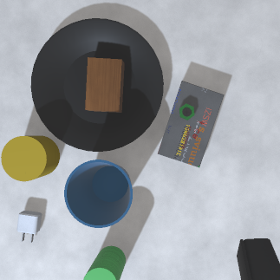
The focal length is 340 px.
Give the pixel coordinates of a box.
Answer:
(193, 130)

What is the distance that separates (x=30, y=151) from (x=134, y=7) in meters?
0.245

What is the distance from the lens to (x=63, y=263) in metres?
0.508

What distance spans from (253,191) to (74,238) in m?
0.267

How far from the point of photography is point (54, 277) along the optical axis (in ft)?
1.674

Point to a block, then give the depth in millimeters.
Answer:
(104, 85), 466 millimeters

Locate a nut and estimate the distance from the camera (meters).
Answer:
(189, 107), 0.451 meters

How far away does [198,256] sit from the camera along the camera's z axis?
49.0cm

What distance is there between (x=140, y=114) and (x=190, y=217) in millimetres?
163

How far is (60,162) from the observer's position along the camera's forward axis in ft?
1.657

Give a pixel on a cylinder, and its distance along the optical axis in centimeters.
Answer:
[104, 274], 42.2 centimeters

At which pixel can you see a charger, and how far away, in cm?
(28,223), 49.1 cm

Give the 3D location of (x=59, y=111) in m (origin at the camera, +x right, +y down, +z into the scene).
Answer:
(-0.112, -0.040, 0.493)

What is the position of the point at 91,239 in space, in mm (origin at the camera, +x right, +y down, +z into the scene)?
(-70, 144, 504)

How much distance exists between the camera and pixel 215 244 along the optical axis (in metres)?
0.487

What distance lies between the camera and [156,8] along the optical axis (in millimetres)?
487

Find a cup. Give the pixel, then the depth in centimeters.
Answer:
[98,193], 49.7 centimeters

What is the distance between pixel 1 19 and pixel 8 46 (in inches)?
1.53

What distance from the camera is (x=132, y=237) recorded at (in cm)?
49.8

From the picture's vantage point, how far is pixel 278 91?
474mm
